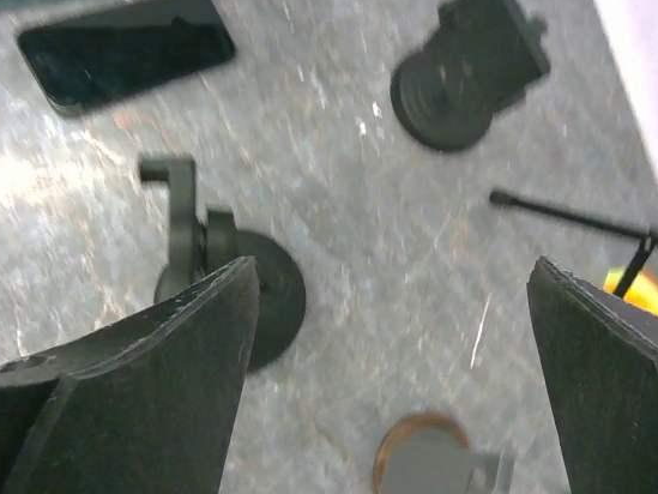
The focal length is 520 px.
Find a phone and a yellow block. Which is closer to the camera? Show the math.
Phone: at (103, 55), depth ≈ 39.3 cm
Yellow block: at (650, 293), depth ≈ 55.0 cm
Compare the depths: 39.3 < 55.0
Closer to the camera: phone
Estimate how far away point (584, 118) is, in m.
0.61
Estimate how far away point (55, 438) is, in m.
0.06
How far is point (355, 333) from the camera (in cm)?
44.1
